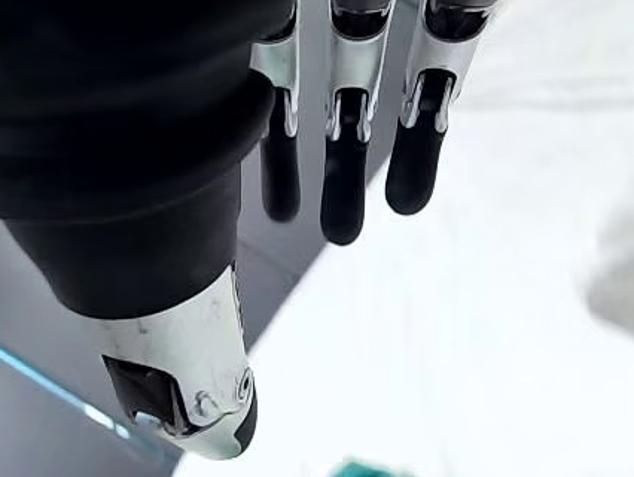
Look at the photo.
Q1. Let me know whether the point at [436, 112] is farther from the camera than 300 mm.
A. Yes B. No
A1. B

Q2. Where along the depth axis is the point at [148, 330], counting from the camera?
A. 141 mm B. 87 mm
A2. B

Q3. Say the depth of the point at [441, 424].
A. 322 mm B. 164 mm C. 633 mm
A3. A

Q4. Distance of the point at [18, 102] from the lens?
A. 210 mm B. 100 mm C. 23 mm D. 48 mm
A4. D

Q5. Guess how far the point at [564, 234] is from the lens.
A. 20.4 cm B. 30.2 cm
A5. B

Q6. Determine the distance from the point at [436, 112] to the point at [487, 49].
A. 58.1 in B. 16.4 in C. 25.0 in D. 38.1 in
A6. C

